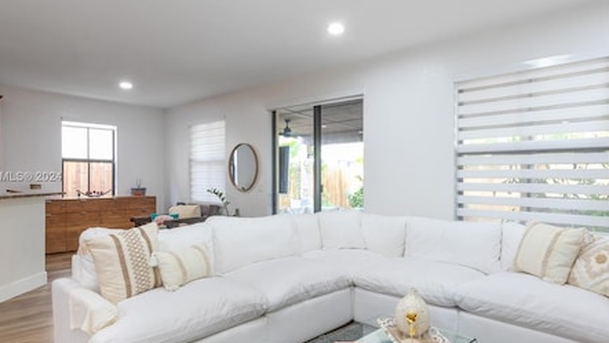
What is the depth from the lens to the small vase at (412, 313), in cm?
206.8
